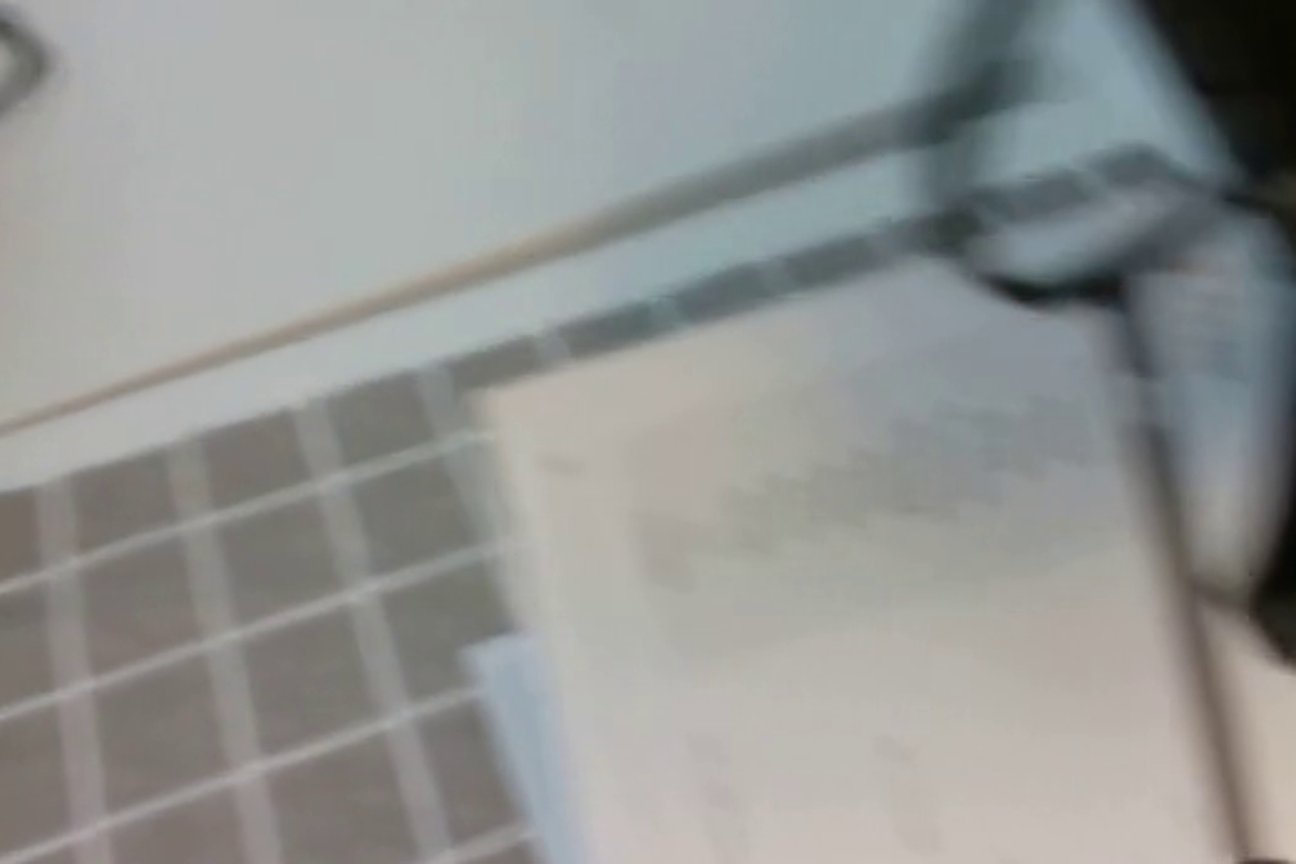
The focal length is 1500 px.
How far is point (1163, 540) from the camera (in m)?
0.393
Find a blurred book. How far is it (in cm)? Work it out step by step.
Position in the image: (882, 688)
Endpoints: (570, 801), (1185, 672)
Span in the image = √((1185 - 570)² + (801 - 672)²) = 628 px
True span ≈ 14.9 cm
Distance = focal length · true span / span in the image = 1500 · 14.9 / 628 = 35.6 cm
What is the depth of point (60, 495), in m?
0.452
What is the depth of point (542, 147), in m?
0.550
